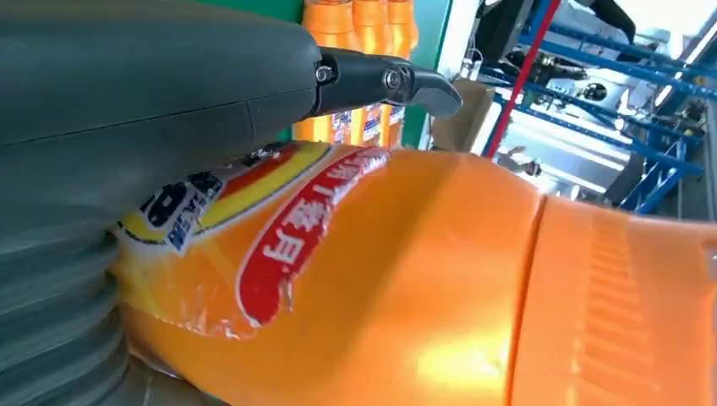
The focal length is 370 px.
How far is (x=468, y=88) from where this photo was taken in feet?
3.645

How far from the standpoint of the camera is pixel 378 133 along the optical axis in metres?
0.631

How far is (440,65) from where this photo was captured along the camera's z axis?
92.9cm

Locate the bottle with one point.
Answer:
[440,280]
